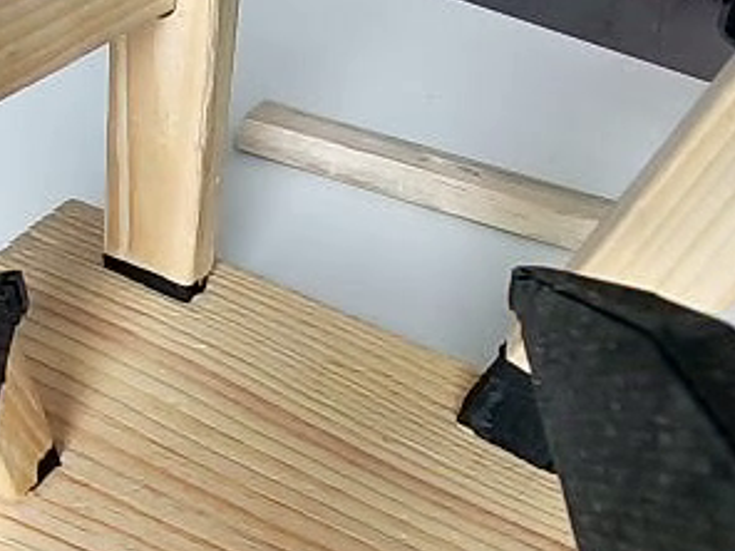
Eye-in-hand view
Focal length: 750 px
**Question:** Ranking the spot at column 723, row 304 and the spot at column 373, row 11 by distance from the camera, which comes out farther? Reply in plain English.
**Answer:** The spot at column 373, row 11 sits farther back.

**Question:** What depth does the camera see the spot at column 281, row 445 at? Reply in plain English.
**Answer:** Around 22.7 cm.

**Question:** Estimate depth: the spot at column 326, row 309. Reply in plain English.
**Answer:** Somewhere near 27.9 cm.

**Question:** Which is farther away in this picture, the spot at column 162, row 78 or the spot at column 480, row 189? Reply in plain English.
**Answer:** The farther one is the spot at column 480, row 189.

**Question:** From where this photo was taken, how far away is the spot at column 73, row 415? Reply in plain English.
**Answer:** 20.9 cm.

